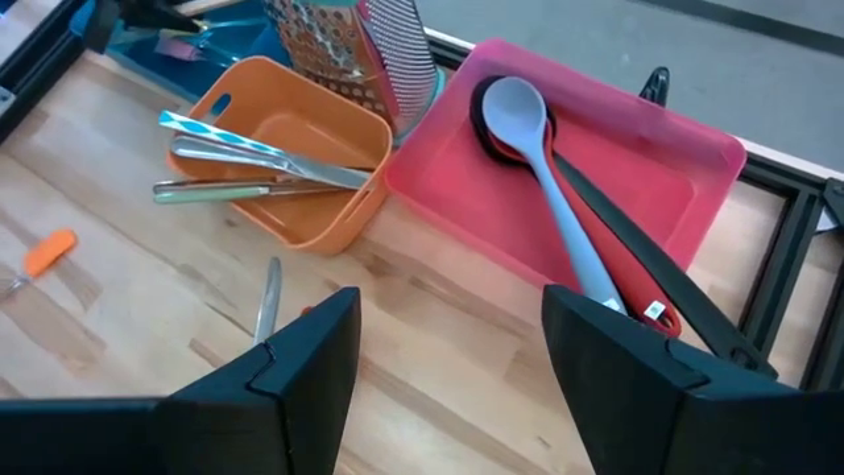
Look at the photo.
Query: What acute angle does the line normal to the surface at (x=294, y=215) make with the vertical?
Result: 4 deg.
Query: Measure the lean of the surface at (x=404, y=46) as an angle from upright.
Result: 5 deg.
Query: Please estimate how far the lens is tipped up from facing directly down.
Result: 20 deg.
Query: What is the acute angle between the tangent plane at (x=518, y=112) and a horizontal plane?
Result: 17 deg.
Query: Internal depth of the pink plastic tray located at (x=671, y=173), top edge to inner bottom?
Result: 2 inches.
